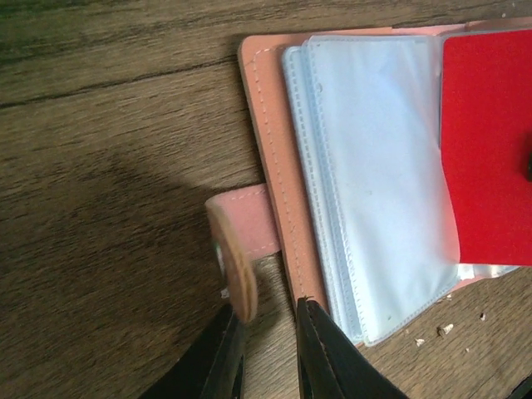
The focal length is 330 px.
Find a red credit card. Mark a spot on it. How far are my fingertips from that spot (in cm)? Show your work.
Where the fingertips would meet: at (271, 321), depth: about 9.5 cm
Red credit card: at (486, 150), depth: about 12.0 cm
Forward = object depth - fingertip depth = 12.0 - 9.5 = 2.5 cm
Right of the fingertips: about 8.1 cm
Down from the fingertips: about -5.4 cm
Straight-line distance = sqrt(forward^2 + right^2 + down^2) = sqrt(2.5^2 + 8.1^2 + (-5.4)^2) = 10.1 cm
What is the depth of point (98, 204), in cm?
8.2
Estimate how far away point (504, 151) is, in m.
0.118
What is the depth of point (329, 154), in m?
0.098
